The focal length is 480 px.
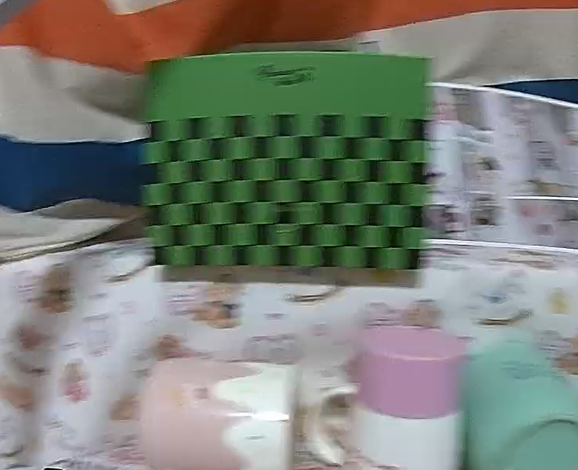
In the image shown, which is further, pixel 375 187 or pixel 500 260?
pixel 500 260

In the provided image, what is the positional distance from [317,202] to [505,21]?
0.989ft

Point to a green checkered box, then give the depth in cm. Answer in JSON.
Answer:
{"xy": [286, 173], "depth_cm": 28.8}

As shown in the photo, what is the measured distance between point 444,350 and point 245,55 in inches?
8.14

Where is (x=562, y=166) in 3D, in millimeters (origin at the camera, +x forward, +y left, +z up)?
(414, -263, 78)

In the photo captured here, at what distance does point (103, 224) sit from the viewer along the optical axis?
377 millimetres

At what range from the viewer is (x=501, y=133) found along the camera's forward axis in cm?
41.9

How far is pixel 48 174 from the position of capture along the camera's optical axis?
349mm

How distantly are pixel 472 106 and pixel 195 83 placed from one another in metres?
0.270

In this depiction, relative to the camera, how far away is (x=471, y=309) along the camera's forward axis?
309 millimetres

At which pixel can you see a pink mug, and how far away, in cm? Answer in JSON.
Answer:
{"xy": [217, 429], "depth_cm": 25.2}

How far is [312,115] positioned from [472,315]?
169 mm

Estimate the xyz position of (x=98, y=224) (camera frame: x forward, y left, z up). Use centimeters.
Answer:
(37.4, 15.4, 1.3)

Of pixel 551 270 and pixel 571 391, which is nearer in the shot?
pixel 571 391

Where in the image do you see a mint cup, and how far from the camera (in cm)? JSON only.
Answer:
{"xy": [525, 423], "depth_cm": 23.1}

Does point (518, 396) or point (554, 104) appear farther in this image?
point (554, 104)

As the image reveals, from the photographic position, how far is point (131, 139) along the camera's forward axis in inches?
14.61

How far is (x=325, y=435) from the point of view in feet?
1.037

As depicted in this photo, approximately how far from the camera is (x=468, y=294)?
1.013ft

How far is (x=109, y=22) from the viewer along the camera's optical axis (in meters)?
0.347
